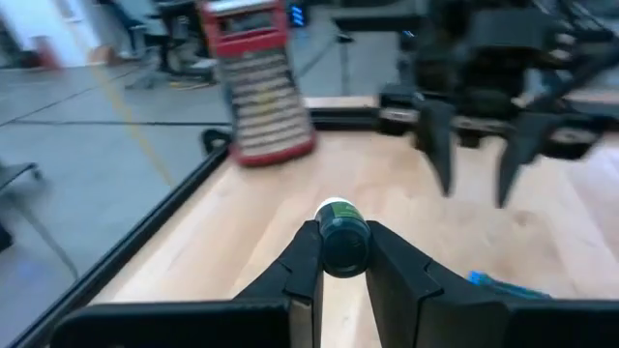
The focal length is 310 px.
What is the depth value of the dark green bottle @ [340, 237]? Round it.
0.09 m from the camera.

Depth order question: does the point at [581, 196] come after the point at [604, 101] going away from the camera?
nope

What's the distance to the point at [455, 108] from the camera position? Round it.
0.26 m or so.

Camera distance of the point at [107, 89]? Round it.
Depth: 4.69 m.

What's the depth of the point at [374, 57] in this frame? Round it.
I'd say 3.60 m.

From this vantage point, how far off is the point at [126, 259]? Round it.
Estimated at 0.40 m.

